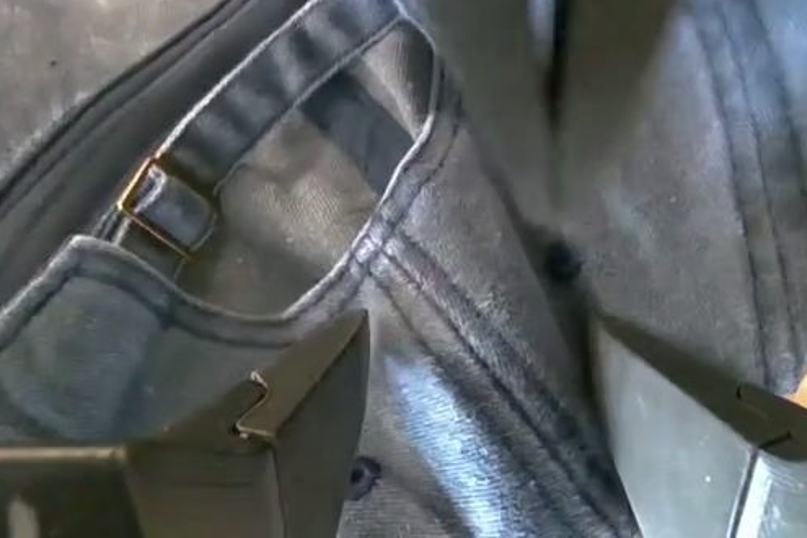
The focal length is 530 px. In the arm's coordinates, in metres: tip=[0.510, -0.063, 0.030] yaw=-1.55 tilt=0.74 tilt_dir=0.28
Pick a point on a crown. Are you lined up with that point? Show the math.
Crown: at (468, 308)
Going straight down, the gripper lands at: (488, 342)
Error right in the picture: about -0.003 m
Error up in the picture: about 0.005 m
Picture right, in the arm's axes = (cos(yaw), sin(yaw)) = (cos(-1.55), sin(-1.55)) = (0.021, -1.000)
Picture up, in the arm's axes = (-sin(yaw), cos(yaw)) = (1.000, 0.021)
Move = error right * picture right + error up * picture up = -0.003 * (0.021, -1.000) + 0.005 * (1.000, 0.021) = (0.005, 0.003) m
Target = tip + move = (0.510, -0.063) + (0.005, 0.003) = (0.515, -0.060) m
Distance to move = sqrt(0.005^2 + 0.003^2) = 0.006 m
Lined up (within 0.02 m)? 0.006 < 0.02, so yes
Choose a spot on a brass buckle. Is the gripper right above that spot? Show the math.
Brass buckle: at (158, 196)
Going straight down, the gripper lands at: (488, 342)
Error right in the picture: about -0.081 m
Error up in the picture: about 0.038 m
Picture right, in the arm's axes = (cos(yaw), sin(yaw)) = (cos(-1.55), sin(-1.55)) = (0.021, -1.000)
Picture up, in the arm's axes = (-sin(yaw), cos(yaw)) = (1.000, 0.021)
Move = error right * picture right + error up * picture up = -0.081 * (0.021, -1.000) + 0.038 * (1.000, 0.021) = (0.036, 0.082) m
Target = tip + move = (0.510, -0.063) + (0.036, 0.082) = (0.546, 0.019) m
Distance to move = sqrt(0.036^2 + 0.082^2) = 0.090 m
Lined up (within 0.02 m)? 0.090 >= 0.02, so no
